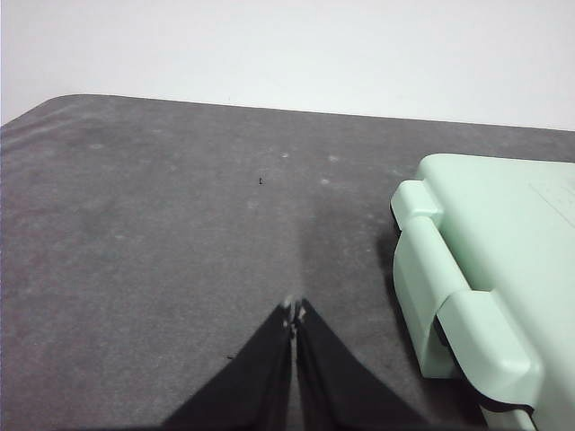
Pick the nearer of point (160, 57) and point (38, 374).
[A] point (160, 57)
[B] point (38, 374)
B
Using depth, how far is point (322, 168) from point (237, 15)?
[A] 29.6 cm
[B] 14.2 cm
A
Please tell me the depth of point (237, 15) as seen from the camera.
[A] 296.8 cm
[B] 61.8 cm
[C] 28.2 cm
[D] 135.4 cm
B
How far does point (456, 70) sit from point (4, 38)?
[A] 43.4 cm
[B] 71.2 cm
B
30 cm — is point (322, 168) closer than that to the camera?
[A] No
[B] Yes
A
